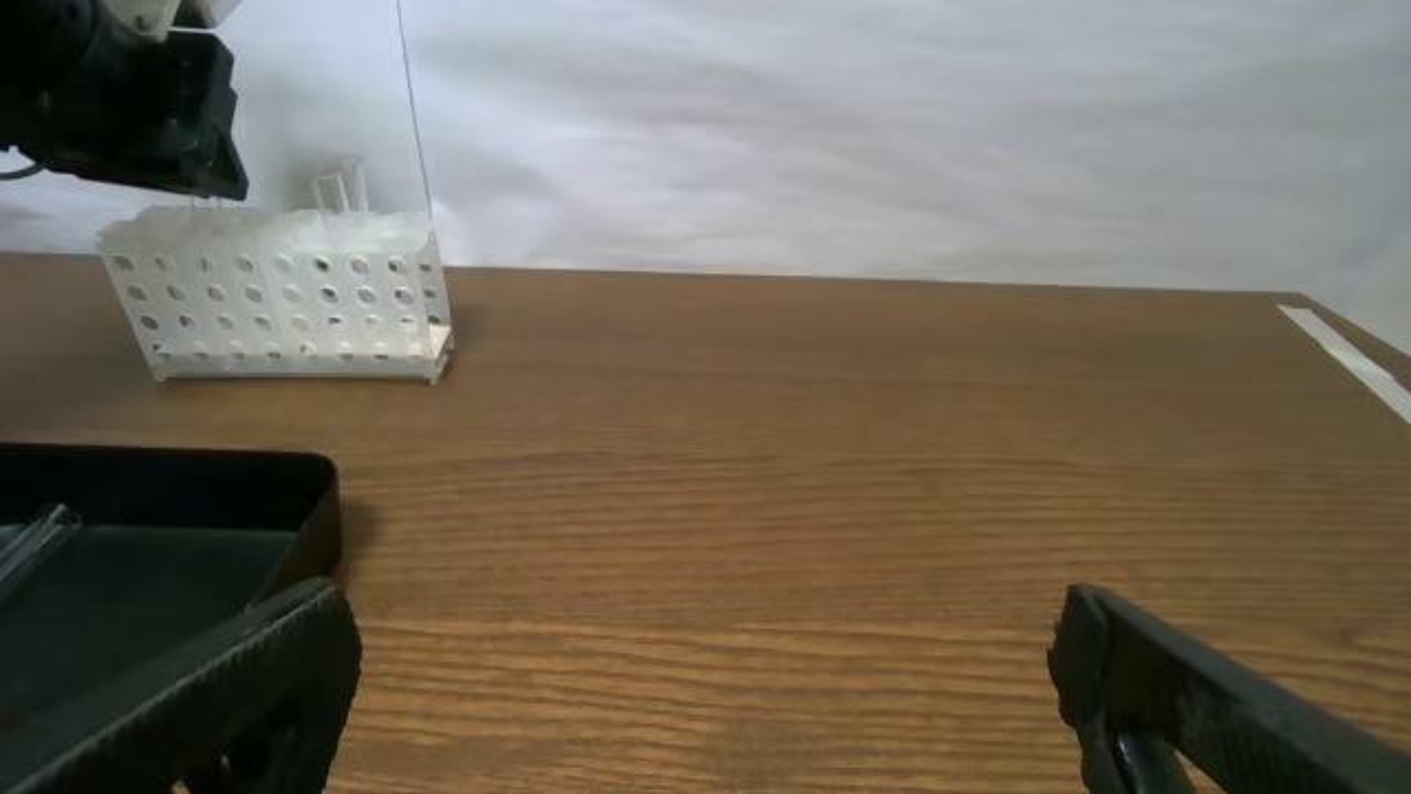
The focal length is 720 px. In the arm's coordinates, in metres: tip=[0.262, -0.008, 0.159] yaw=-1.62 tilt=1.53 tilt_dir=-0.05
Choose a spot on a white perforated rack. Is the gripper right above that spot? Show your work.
White perforated rack: pixel (267, 294)
Spot straight below the gripper: below the picture
Error right in the picture ≈ -0.263 m
Error up in the picture ≈ 0.329 m
Picture right, in the arm's axes = (cos(yaw), sin(yaw)) = (cos(-1.62), sin(-1.62)) = (-0.049, -0.999)
Picture up, in the arm's axes = (-sin(yaw), cos(yaw)) = (0.999, -0.049)
Move = error right × picture right + error up × picture up = -0.263 × (-0.049, -0.999) + 0.329 × (0.999, -0.049) = (0.342, 0.247) m
Target = tip + move = (0.262, -0.008) + (0.342, 0.247) = (0.604, 0.239) m
Length of the move = √(0.342² + 0.247²) = 0.422 m
Lined up (within 0.02 m)? 0.422 ≥ 0.02, so no
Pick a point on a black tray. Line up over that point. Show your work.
Black tray: pixel (208, 521)
Spot straight below the gripper: below the picture
Error right in the picture ≈ -0.233 m
Error up in the picture ≈ 0.191 m
Picture right, in the arm's axes = (cos(yaw), sin(yaw)) = (cos(-1.62), sin(-1.62)) = (-0.049, -0.999)
Picture up, in the arm's axes = (-sin(yaw), cos(yaw)) = (0.999, -0.049)
Move = error right × picture right + error up × picture up = -0.233 × (-0.049, -0.999) + 0.191 × (0.999, -0.049) = (0.202, 0.223) m
Target = tip + move = (0.262, -0.008) + (0.202, 0.223) = (0.464, 0.215) m
Length of the move = √(0.202² + 0.223²) = 0.301 m
Already lined up (within 0.02 m)? 0.301 ≥ 0.02, so no
